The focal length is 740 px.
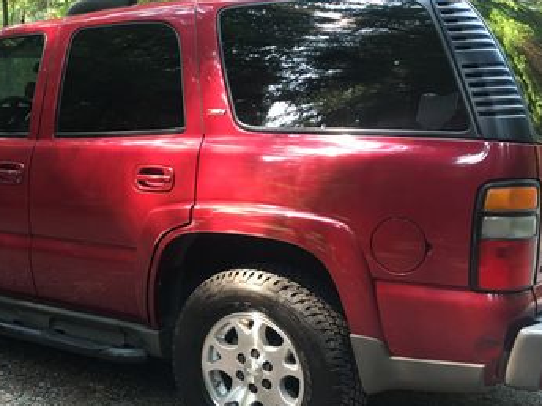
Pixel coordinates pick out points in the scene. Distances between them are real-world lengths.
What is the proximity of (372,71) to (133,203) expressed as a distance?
1203 mm

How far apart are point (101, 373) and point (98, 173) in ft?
4.36

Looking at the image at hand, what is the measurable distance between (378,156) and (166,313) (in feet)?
4.34

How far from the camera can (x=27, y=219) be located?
3.65 metres

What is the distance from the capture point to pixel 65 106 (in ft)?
11.9

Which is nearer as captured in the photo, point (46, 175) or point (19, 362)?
point (46, 175)

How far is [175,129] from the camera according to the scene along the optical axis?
3.22 m

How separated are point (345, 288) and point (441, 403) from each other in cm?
135

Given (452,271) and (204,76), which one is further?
(204,76)

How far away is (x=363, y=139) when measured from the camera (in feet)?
9.05

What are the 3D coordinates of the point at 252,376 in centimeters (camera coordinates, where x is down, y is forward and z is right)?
(71, 302, -8)

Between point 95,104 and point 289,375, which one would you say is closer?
point 289,375

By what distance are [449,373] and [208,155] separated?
1.27m

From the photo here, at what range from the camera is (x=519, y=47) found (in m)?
2.92

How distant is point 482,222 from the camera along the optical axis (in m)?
2.53

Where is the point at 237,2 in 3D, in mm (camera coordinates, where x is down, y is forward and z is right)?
(-877, 3222, -150)

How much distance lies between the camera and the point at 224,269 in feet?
10.8

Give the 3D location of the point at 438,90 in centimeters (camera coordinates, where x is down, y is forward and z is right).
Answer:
(-40, 270, 60)

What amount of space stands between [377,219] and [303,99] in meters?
0.61

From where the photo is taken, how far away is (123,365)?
4239 mm

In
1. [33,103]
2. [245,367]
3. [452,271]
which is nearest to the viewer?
[452,271]

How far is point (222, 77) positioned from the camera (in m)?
3.16

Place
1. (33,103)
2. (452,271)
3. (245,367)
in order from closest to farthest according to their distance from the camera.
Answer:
1. (452,271)
2. (245,367)
3. (33,103)
